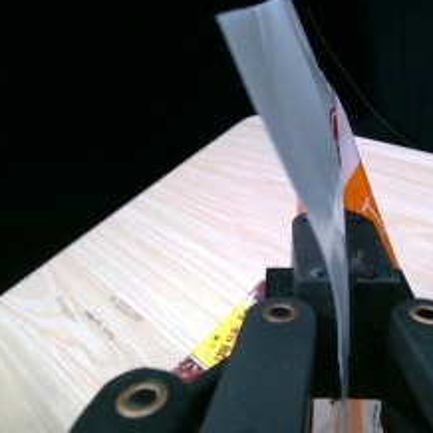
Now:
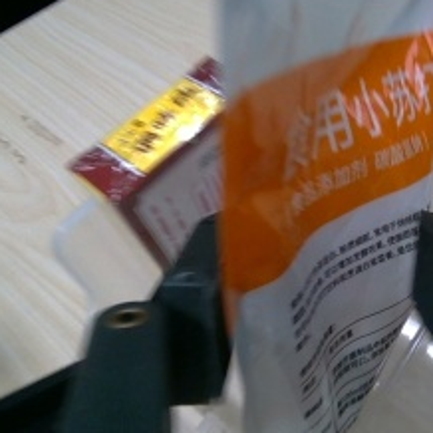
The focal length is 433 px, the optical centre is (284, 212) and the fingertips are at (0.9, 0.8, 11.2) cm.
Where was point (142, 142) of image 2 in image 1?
[219, 353]
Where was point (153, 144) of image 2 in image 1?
[226, 354]
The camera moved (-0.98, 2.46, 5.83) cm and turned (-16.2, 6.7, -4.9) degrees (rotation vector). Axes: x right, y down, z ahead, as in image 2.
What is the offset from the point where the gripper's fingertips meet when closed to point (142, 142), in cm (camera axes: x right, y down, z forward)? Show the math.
Match in image 1: (219, 353)
Lens distortion: small
With the camera's turn undone = (219, 353) rotated by (16.2, -6.7, 4.9) degrees = (164, 220)
Shift in y = 220 - 142 = 78 px
Pixels from centre = 220 - 212 = 8 px
Depth = (focal length · move down - pixels from centre · move ahead) / shift = (433 · 2.46 - 8 · 5.83) / 78 = (1065.18 - 46.64) / 78 = 1018.54 / 78 = 13.1 cm
Right of the camera = (x - centre x) · depth / focal length = (142 - 284) · 13.1 / 433 = -4.3 cm
Down from the camera = (y - centre y) · depth / focal length = (142 - 212) · 13.1 / 433 = -2.1 cm
From the fingertips = (right, down, depth) - fingertips = (-4.3, -2.1, 13.1) - (0.9, 0.8, 11.2) = (-5.2, -2.9, 1.9) cm
Between the fingers? no
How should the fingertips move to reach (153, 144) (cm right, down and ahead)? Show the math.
Match in image 1: (226, 354)
Lens distortion: small
With the camera's turn undone = (226, 354) rotated by (16.2, -6.7, 4.9) degrees = (171, 221)
Shift in y = 221 - 144 = 77 px
Pixels from centre = 221 - 212 = 9 px
Depth = (focal length · move down - pixels from centre · move ahead) / shift = (433 · 2.46 - 9 · 5.83) / 77 = (1065.18 - 52.47) / 77 = 1012.71 / 77 = 13.2 cm
Right of the camera = (x - centre x) · depth / focal length = (153 - 284) · 13.2 / 433 = -4.0 cm
Down from the camera = (y - centre y) · depth / focal length = (144 - 212) · 13.2 / 433 = -2.1 cm
From the fingertips = (right, down, depth) - fingertips = (-4.0, -2.1, 13.2) - (0.9, 0.8, 11.2) = (-4.9, -2.9, 2.0) cm
Between the fingers? no
